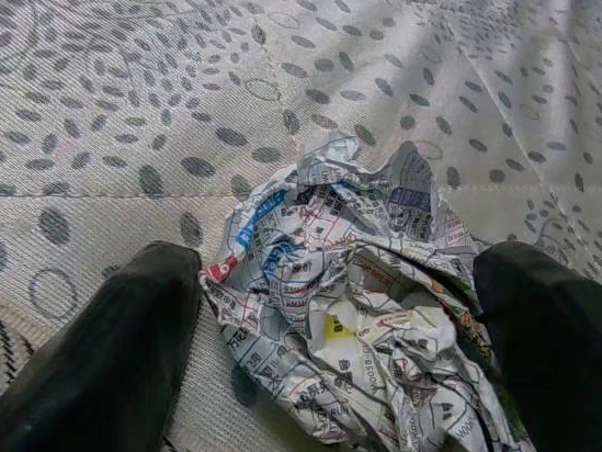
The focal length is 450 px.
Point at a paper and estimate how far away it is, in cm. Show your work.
Location: (339, 284)
Opposite edges: (252, 378), (471, 306)
Apparent size = √((471 − 252)² + (378 − 306)²) = 231 px
Physical size ≈ 4.8 cm
Depth = focal length × physical size ÷ apparent size = 450 × 4.8 ÷ 231 = 9.4 cm
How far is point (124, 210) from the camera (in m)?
0.095
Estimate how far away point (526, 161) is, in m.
0.152
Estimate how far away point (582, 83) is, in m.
0.197
